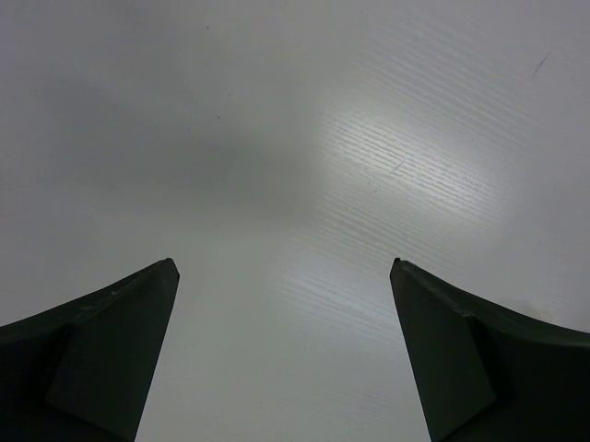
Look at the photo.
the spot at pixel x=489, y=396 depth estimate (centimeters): 7.2
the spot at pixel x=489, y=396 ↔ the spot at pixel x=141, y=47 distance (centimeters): 24.2
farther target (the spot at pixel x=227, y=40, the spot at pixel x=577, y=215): spot at pixel x=577, y=215
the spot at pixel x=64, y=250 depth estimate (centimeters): 25.9
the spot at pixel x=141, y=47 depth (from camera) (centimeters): 21.7
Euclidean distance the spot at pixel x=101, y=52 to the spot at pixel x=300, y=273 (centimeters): 19.5
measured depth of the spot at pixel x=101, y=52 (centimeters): 21.6
